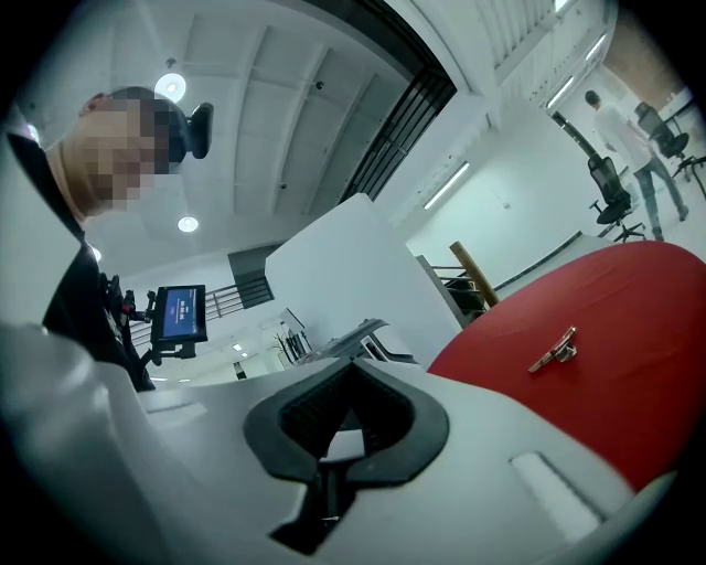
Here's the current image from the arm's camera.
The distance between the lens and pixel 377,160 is 2.786m.
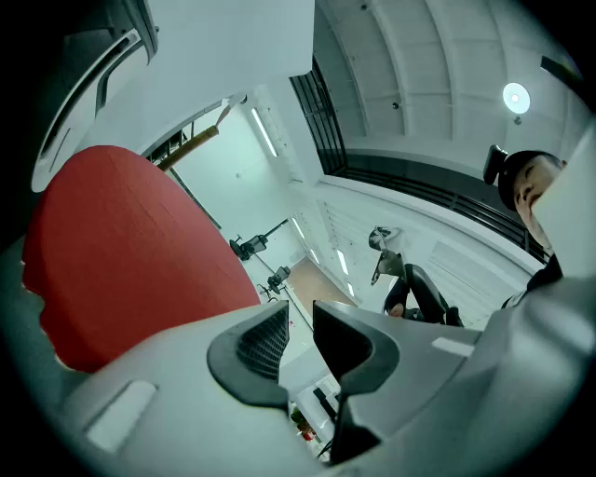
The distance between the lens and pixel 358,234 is 2.953m.
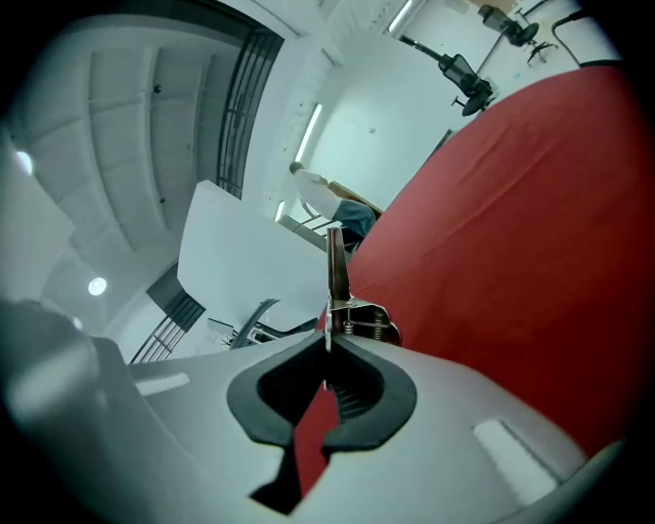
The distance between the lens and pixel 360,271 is 0.516m.
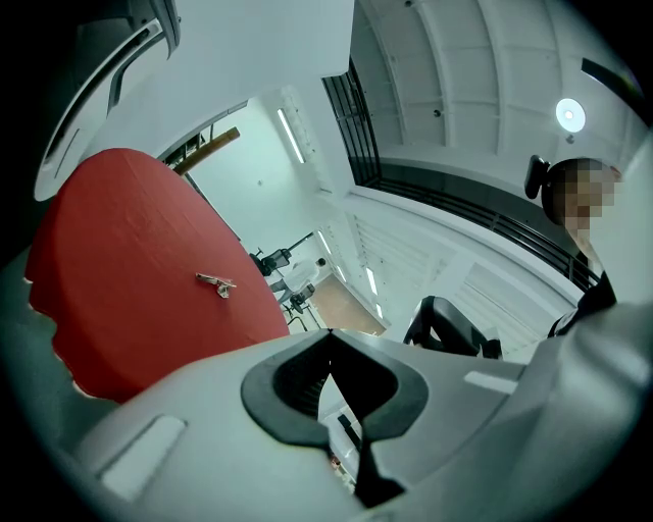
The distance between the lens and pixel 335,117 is 2.058m.
